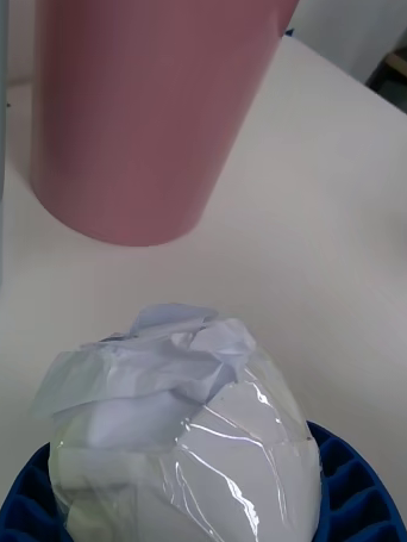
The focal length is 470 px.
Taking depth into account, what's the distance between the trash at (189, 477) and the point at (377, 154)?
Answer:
21.9 in
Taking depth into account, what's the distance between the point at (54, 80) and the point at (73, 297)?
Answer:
5.2 in
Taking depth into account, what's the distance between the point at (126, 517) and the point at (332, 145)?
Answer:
20.6 in
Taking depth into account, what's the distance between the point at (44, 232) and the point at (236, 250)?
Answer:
5.9 in
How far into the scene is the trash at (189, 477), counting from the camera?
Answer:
3.2 in
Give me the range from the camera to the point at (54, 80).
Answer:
11.0 in
